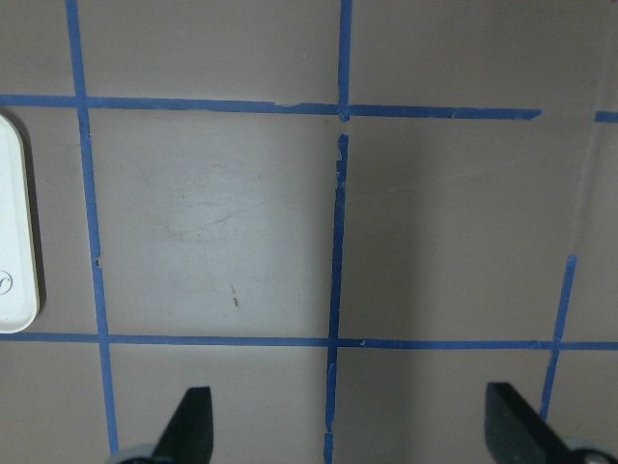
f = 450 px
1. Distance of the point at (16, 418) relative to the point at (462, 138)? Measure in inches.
22 in
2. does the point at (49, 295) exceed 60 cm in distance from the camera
No
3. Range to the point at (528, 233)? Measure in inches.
18 in
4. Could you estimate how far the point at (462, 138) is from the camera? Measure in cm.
42 cm
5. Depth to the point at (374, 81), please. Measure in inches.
16 in
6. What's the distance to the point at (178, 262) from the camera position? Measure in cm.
45 cm
